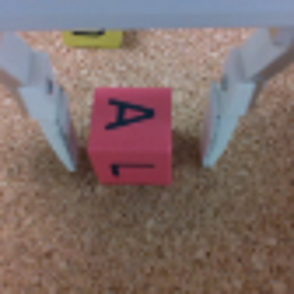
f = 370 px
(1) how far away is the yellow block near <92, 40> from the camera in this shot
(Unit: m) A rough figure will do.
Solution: The z-distance from the camera to the yellow block near <92, 40> is 0.22m.
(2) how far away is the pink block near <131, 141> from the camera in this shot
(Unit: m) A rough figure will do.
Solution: The z-distance from the camera to the pink block near <131, 141> is 0.16m.
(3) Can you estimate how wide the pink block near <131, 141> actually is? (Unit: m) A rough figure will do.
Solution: Side to side, the width of the pink block near <131, 141> is about 0.03m.
